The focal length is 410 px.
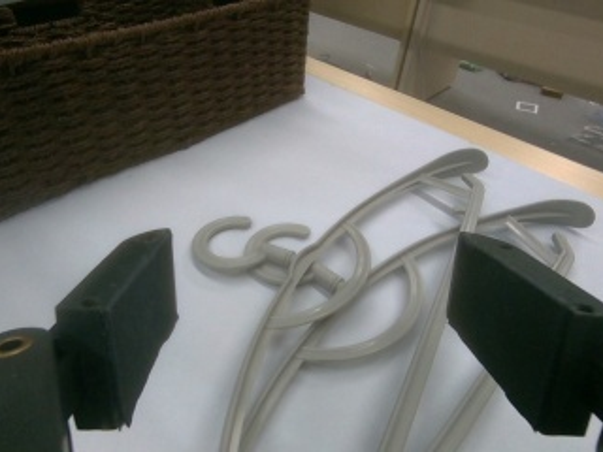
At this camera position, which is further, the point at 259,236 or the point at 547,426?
the point at 259,236

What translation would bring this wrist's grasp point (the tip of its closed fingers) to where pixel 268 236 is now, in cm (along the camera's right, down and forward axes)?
(-2.8, -0.1, 20.7)

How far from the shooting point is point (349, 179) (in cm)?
38.9

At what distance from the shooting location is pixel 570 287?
0.078m

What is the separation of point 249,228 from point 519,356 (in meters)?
0.264

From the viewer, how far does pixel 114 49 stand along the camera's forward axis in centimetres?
31.0

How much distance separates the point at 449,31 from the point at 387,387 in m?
1.629

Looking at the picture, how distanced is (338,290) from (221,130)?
238 mm

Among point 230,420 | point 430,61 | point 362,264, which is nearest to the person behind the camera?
point 230,420

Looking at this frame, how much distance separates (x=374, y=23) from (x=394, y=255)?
1.668 meters

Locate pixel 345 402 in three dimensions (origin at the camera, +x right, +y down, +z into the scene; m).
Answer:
(0.024, 0.099, 0.230)

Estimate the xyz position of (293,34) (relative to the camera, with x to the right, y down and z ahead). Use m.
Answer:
(-0.010, -0.209, 0.446)

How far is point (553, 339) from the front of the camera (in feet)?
0.238

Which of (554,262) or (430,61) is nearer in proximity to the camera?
(554,262)

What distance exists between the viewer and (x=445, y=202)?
37.5 centimetres

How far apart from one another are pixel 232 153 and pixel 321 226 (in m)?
0.132

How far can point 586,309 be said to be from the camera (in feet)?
0.234

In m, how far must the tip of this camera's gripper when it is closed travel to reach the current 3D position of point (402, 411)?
0.158

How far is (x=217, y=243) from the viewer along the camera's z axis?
0.314 metres

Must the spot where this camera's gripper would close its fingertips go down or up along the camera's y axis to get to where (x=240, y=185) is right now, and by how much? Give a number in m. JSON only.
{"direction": "up", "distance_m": 0.045}

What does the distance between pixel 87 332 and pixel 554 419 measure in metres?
0.082

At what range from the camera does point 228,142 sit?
0.421 m

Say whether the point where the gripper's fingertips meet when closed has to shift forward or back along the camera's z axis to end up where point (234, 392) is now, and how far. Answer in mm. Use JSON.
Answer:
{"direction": "forward", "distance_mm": 111}

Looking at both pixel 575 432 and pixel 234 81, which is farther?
pixel 234 81

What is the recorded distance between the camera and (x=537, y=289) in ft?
0.250

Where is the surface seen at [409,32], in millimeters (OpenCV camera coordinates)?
(423, -760, 1638)

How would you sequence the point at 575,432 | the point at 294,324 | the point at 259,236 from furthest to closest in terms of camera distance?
1. the point at 259,236
2. the point at 294,324
3. the point at 575,432
